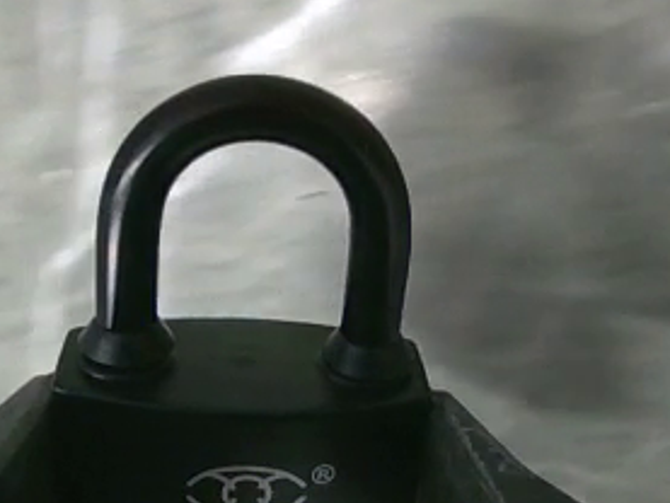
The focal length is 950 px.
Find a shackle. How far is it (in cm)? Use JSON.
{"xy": [243, 107], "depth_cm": 11.6}
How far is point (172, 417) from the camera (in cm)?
12.1
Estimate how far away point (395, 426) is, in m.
0.127
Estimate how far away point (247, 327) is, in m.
0.145
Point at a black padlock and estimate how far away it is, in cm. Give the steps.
Position in the image: (238, 455)
Edges: (56, 371), (422, 371)
Apparent size = 422 - 56 = 366 px
Actual size ≈ 5.1 cm
Depth = focal length × actual size / apparent size = 950 × 5.1 / 366 = 13.2 cm
